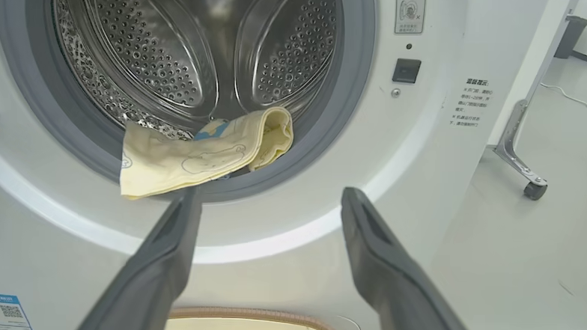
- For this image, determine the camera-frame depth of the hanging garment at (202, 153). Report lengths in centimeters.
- 41.8 cm
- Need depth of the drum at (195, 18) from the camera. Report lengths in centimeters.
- 40.0 cm
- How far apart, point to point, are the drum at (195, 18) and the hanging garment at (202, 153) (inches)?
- 6.1 in
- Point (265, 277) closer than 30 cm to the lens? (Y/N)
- N
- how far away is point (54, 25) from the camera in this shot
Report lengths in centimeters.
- 36.3 cm
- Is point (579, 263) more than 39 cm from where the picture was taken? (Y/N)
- Y
